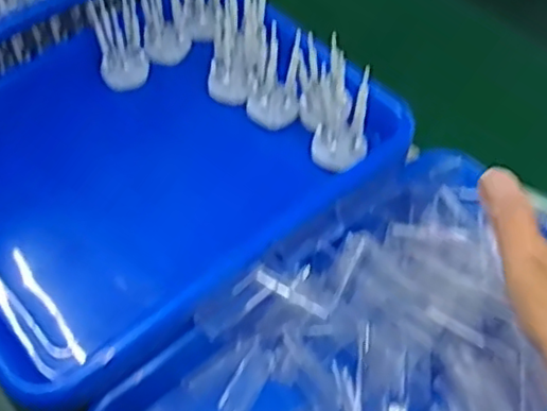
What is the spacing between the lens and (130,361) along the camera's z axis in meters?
0.395

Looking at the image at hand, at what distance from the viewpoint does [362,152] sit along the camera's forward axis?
48.2 cm

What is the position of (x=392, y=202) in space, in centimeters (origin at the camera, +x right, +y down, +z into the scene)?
(8.2, -0.1, 47.4)

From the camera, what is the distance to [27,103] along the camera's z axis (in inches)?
20.11

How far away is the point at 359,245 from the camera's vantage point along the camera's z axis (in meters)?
0.446

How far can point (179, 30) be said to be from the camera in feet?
1.768

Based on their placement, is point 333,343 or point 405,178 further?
point 405,178

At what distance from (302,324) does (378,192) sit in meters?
0.113

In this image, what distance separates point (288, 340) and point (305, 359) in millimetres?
16

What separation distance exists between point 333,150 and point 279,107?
2.10 inches

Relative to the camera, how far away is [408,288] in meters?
0.432

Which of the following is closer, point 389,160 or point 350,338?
point 350,338

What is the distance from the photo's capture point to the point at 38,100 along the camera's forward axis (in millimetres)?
512

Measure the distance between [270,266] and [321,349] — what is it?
0.062 meters

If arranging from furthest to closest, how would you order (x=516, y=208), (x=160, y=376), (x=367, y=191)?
(x=367, y=191) → (x=160, y=376) → (x=516, y=208)

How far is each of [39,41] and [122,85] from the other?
8.7 cm

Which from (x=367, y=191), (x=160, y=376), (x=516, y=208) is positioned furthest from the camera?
(x=367, y=191)

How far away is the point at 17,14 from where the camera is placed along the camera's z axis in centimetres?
49.4

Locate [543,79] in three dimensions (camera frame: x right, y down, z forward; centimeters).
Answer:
(54.1, -25.2, 142.5)

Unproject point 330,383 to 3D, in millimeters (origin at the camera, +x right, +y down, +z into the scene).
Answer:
(35, 112, 414)

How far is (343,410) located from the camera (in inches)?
16.02
